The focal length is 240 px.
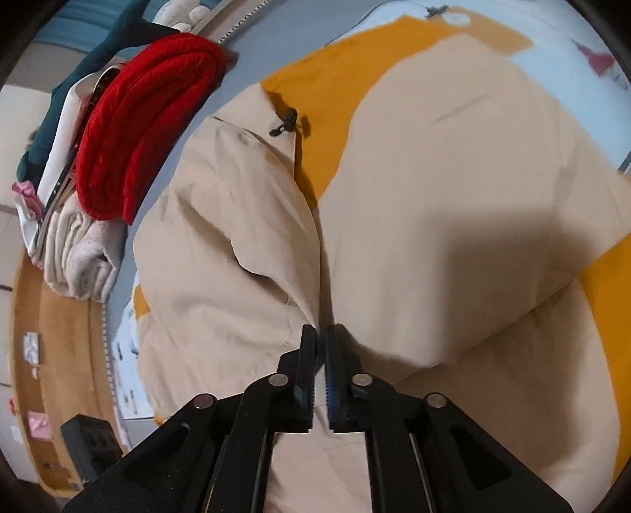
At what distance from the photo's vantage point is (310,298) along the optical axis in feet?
0.418

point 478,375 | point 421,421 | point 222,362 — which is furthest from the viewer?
point 222,362

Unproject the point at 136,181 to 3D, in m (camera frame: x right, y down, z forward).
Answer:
(-0.467, -0.225, 0.476)

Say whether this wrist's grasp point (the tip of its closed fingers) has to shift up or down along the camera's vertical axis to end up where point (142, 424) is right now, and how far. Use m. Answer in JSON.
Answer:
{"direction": "down", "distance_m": 0.371}

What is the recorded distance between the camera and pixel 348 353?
0.098 m

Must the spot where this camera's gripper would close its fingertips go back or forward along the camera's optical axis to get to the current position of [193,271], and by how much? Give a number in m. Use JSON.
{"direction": "forward", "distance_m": 0.040}

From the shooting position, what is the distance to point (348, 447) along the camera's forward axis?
122mm

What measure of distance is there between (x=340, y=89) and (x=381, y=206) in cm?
12.6

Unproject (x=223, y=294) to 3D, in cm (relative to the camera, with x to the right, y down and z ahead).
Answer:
(-6.3, 1.8, 15.5)

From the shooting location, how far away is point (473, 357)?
0.317ft

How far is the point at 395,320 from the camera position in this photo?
0.356 feet

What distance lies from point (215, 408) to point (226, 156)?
0.177 m

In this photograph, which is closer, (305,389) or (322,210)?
(305,389)

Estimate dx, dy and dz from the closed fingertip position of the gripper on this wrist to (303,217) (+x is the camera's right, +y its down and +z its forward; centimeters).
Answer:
(-0.9, -6.7, 1.6)

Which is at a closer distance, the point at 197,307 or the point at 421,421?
the point at 421,421

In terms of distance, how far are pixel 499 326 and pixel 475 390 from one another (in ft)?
0.114

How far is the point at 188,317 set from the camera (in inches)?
7.69

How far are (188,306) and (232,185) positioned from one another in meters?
0.109

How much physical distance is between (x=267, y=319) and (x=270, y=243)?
4.7cm

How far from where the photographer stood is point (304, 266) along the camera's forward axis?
134mm

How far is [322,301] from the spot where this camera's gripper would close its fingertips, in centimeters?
2.1

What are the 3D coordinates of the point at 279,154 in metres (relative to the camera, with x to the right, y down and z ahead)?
(-0.028, -0.086, 0.169)

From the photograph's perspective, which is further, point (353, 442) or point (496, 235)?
point (353, 442)

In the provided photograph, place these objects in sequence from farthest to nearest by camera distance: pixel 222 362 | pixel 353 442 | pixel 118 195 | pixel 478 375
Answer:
pixel 118 195 → pixel 222 362 → pixel 353 442 → pixel 478 375

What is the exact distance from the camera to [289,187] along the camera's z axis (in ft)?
0.489

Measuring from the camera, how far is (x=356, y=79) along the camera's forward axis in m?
0.157

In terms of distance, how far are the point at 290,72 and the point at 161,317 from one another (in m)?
0.303
